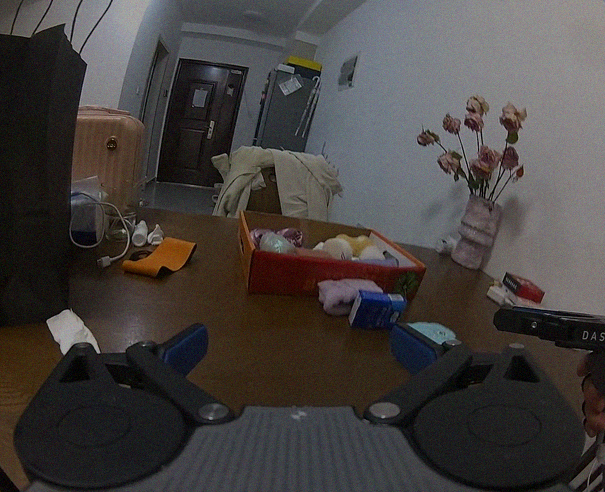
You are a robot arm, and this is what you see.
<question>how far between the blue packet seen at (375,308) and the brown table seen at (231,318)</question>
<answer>19.8 cm</answer>
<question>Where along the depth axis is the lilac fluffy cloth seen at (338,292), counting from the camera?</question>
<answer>The lilac fluffy cloth seen at (338,292) sits about 42.2 cm away.</answer>
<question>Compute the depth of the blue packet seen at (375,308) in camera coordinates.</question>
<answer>Somewhere near 39.7 cm.</answer>
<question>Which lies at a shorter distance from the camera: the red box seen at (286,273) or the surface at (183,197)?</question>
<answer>Looks like the red box seen at (286,273).</answer>
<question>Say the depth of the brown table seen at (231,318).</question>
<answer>Roughly 36.5 cm.</answer>
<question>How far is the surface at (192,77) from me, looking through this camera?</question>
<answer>It's about 393.3 cm away.</answer>
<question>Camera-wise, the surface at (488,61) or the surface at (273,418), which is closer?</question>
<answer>The surface at (273,418) sits closer.</answer>
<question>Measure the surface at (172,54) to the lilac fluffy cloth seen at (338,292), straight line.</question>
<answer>Estimated: 463.4 cm.</answer>
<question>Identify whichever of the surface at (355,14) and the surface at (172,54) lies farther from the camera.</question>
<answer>The surface at (172,54).</answer>
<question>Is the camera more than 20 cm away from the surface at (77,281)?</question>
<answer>Yes.</answer>
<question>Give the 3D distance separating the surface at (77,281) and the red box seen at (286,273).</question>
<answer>They're about 32.0 cm apart.</answer>
